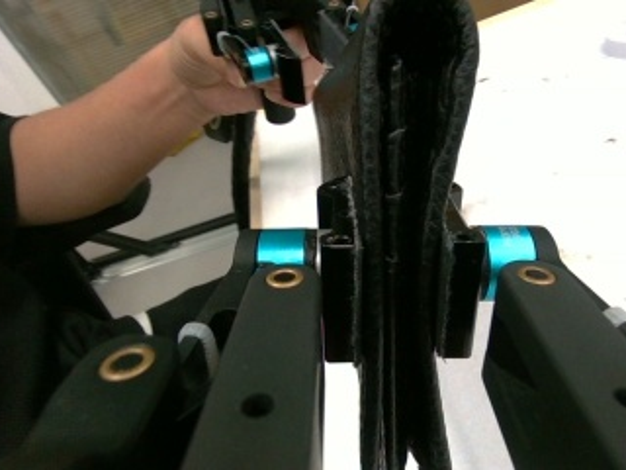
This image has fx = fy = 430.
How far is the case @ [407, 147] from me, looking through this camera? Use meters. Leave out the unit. 0.086
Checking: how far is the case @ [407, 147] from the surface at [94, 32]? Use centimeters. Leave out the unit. 219.0
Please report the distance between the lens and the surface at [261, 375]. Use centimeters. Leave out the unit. 5.6
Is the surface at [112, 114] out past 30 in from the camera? no
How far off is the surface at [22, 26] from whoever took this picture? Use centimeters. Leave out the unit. 180.9
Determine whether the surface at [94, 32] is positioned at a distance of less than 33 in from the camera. no
